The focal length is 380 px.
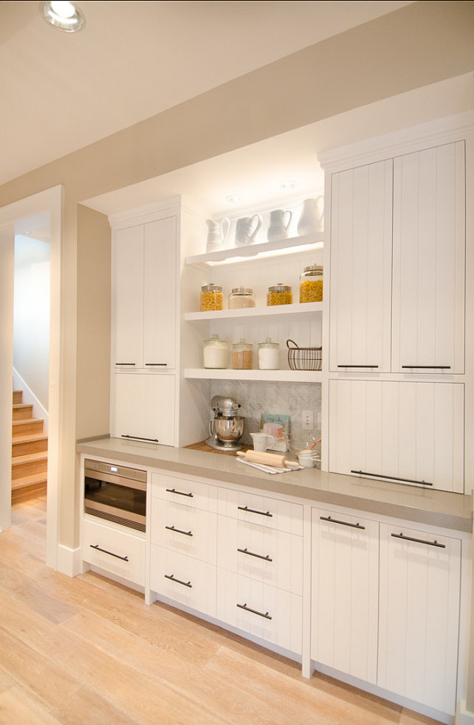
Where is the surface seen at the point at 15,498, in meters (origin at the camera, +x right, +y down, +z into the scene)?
(-2.20, 1.35, 3.78)

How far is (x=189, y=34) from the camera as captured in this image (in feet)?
5.12

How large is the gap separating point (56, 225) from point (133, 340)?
93 centimetres

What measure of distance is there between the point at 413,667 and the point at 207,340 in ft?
6.40

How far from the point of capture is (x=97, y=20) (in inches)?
59.6

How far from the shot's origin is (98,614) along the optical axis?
7.02 feet

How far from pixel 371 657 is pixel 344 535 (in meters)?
0.49

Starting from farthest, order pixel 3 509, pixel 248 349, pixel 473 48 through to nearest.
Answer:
pixel 3 509, pixel 248 349, pixel 473 48

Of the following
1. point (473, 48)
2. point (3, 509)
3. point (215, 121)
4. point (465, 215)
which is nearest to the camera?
point (473, 48)

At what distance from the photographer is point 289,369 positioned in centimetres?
238

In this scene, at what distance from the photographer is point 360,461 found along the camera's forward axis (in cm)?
183

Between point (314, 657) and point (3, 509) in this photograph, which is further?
point (3, 509)

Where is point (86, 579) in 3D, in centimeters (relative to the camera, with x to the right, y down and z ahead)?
(-99, 142, 249)

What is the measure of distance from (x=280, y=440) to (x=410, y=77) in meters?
1.83

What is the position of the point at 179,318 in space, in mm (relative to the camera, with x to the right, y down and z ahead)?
(-372, -288, 2463)

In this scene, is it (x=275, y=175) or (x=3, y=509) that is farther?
(x=3, y=509)

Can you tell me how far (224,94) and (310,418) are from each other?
1.82 meters

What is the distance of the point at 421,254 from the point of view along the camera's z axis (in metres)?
1.69

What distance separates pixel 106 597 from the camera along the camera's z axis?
2301mm

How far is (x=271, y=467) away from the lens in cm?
196

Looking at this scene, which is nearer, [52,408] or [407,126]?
[407,126]

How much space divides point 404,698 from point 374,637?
0.27m

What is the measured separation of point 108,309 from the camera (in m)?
2.77
